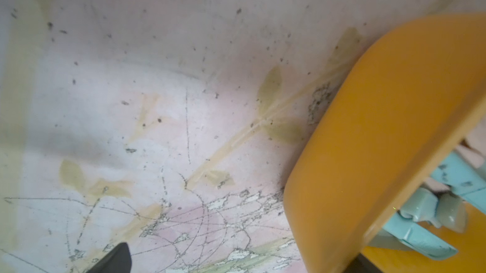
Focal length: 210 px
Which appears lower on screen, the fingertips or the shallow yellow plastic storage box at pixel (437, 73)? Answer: the fingertips
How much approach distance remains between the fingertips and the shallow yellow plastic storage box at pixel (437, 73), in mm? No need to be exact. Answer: 8
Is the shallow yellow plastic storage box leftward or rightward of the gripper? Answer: right
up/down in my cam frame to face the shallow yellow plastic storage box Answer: up
